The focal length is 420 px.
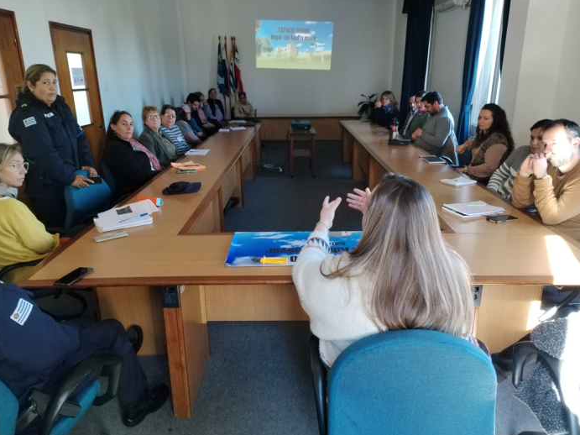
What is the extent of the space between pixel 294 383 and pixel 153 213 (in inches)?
44.4

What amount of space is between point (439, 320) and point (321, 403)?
16.8 inches

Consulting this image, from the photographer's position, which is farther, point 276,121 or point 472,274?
point 276,121

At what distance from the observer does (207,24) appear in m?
8.71

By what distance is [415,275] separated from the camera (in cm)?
102

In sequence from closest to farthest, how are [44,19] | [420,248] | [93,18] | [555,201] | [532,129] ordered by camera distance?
[420,248] < [555,201] < [532,129] < [44,19] < [93,18]

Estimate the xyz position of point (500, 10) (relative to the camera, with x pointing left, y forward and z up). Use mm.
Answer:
(-2455, 4915, 2410)

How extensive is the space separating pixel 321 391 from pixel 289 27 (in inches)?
343

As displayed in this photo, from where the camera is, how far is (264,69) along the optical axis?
8.99m

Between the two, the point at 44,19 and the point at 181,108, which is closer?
the point at 44,19

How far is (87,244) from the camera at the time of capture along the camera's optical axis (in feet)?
6.04

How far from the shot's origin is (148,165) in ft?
11.0

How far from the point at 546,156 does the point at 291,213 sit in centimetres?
261

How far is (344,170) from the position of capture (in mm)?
6365

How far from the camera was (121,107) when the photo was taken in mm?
5644

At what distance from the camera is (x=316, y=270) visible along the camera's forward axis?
1184 mm

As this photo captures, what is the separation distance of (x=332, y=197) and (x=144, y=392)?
3.49 metres

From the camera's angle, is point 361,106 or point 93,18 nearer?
point 93,18

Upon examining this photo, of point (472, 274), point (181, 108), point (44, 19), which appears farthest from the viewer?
point (181, 108)

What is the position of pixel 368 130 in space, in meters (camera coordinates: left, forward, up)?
(-1.11, 5.98, 1.23)

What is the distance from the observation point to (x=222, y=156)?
402 centimetres

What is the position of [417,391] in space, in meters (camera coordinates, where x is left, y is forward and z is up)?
(-0.27, 0.90, -0.37)

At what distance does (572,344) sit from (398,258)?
0.62 meters
